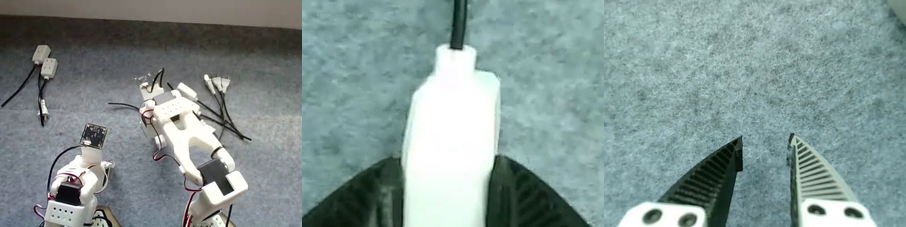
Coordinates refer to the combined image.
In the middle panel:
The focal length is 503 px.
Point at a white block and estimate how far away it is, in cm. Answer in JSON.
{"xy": [446, 137], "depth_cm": 12.0}
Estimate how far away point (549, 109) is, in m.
0.14
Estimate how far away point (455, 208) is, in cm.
11.9
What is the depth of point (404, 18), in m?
0.13
